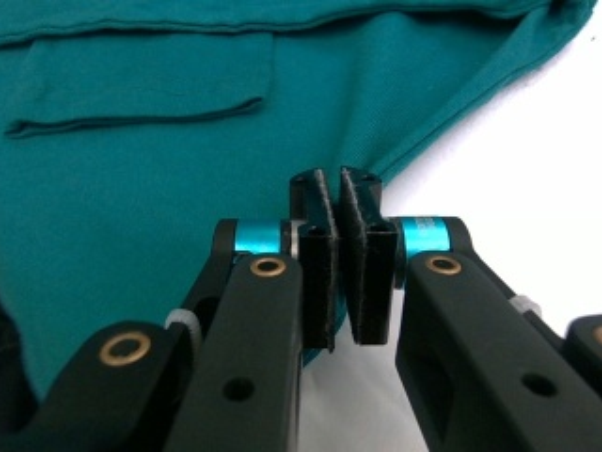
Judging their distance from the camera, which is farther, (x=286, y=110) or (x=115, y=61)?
(x=115, y=61)

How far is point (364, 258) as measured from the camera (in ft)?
0.266

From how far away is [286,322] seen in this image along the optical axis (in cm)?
6.1

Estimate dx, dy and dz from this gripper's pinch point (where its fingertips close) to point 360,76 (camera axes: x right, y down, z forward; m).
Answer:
(0.013, -0.060, 0.035)

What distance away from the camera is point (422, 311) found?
69mm

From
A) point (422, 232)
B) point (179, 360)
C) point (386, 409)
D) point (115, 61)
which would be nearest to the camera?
point (179, 360)

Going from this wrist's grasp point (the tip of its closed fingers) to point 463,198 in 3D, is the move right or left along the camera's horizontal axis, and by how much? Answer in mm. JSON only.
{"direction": "right", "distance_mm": 41}

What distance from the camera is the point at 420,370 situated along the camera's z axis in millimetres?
74

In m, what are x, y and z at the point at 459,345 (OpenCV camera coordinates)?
(0.022, 0.016, 0.056)

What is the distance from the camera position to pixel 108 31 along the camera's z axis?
201 millimetres

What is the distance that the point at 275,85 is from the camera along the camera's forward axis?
167mm

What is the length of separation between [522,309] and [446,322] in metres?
0.016

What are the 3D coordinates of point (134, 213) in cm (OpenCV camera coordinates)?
(-6.3, -0.5, 15.5)

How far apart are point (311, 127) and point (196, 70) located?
61 mm

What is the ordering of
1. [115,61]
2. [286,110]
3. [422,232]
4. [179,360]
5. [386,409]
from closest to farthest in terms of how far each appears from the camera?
[179,360] → [422,232] → [386,409] → [286,110] → [115,61]

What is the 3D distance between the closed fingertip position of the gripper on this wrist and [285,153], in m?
0.054

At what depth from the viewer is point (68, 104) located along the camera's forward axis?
0.181m

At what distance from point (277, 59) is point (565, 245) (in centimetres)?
12.7

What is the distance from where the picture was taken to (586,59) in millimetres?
148

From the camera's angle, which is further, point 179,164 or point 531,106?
point 179,164

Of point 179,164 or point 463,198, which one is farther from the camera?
point 179,164

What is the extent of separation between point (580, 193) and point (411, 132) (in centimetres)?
5.2

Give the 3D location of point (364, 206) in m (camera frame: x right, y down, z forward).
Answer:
(0.013, -0.004, 0.087)

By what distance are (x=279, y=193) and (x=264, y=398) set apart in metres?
0.102

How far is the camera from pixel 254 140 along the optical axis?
16.0 centimetres

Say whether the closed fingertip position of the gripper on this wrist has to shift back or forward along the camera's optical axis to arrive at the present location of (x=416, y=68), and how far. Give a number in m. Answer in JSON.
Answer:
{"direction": "forward", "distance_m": 0.034}
